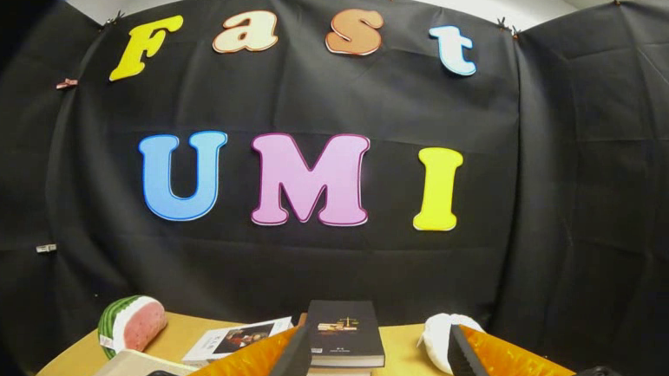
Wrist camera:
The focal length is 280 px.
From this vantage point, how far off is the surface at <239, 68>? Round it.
0.88 metres
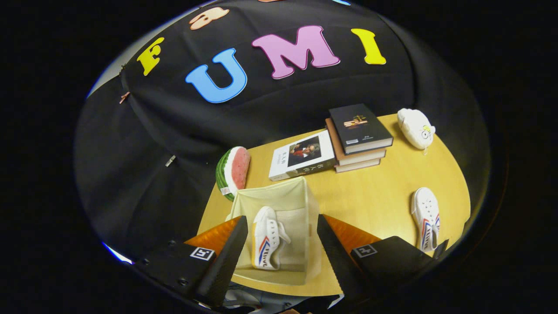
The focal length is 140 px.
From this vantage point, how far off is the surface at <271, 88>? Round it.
0.65 metres
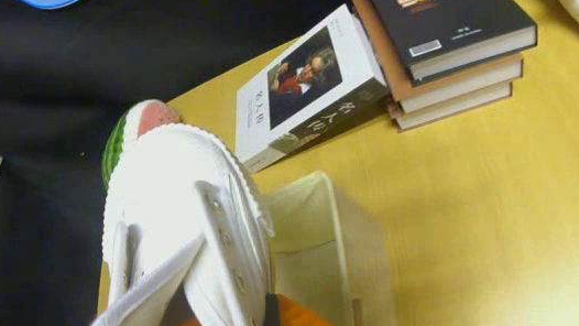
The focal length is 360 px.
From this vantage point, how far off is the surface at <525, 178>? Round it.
0.36 metres
